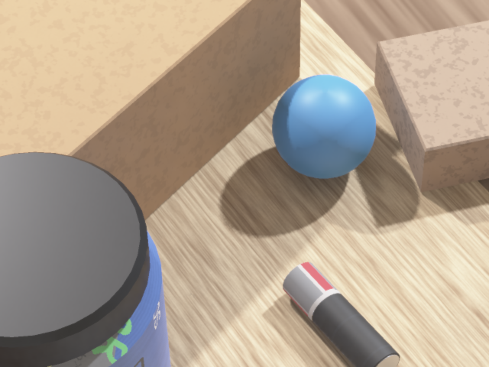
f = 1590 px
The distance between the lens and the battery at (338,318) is 56 cm.
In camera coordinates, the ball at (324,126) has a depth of 59 cm.
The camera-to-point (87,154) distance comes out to 55 cm.
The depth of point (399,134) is 63 cm.
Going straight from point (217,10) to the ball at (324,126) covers 6 cm.
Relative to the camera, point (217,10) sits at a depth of 58 cm.
